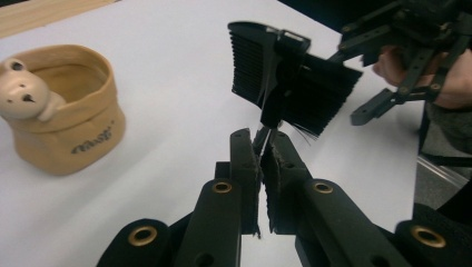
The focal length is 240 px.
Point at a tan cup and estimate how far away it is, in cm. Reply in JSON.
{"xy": [67, 111], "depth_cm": 16.2}
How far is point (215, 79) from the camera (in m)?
0.326
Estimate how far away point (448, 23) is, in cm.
20.8
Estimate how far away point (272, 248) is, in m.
0.217
